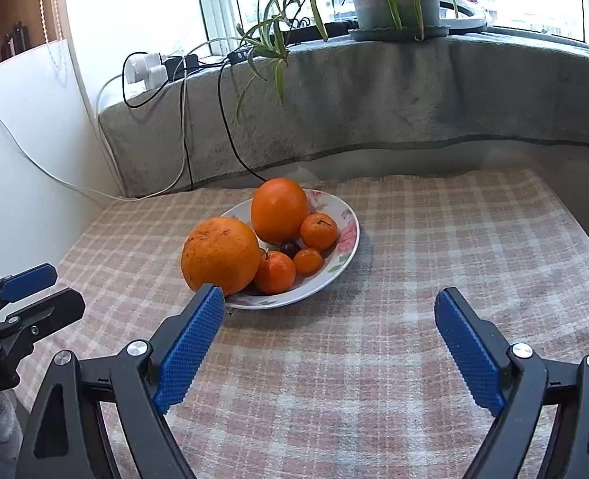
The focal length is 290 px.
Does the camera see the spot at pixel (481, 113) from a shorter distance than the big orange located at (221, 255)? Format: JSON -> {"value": false}
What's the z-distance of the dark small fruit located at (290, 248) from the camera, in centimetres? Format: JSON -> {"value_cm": 29.3}
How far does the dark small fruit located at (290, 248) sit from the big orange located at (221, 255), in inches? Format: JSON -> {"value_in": 3.3}
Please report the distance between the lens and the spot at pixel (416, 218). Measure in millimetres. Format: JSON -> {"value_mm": 317}
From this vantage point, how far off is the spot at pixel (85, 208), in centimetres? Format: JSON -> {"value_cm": 49.7}
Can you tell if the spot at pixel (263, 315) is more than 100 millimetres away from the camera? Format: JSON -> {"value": true}
